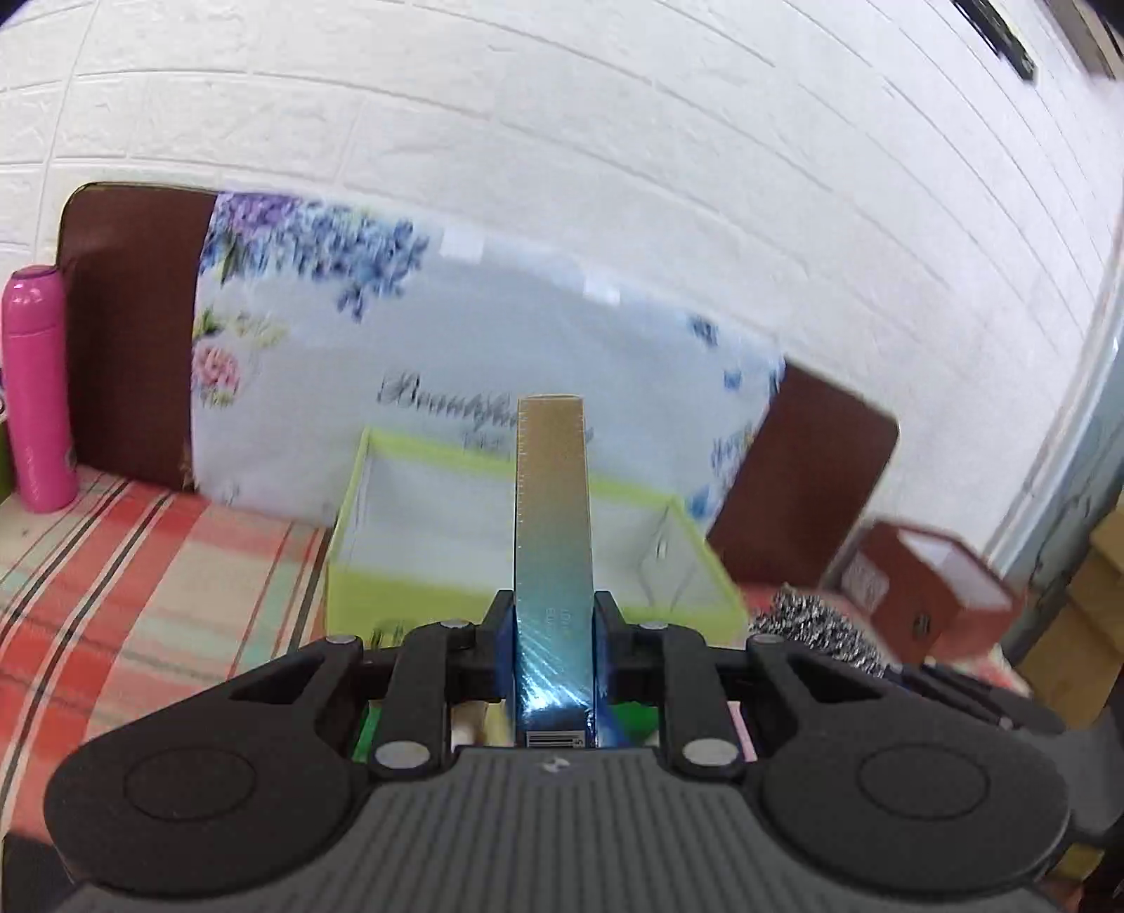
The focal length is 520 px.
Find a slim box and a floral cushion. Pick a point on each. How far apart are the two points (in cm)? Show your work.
Slim box: at (552, 534), depth ~ 14.1 cm
Floral cushion: at (456, 338), depth ~ 36.3 cm
Difference across the image ~ 13.4 cm
Depth difference = 36.3 - 14.1 = 22.2 cm
Distance = sqrt(difference across the image**2 + depth difference**2) = sqrt(13.4**2 + 22.2**2) = 25.9 cm
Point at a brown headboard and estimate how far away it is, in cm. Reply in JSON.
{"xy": [126, 350], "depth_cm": 30.6}
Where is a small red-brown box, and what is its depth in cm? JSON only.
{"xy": [933, 589], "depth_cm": 46.9}
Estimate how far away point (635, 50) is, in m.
0.292
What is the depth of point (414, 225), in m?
0.323
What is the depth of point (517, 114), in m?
0.308
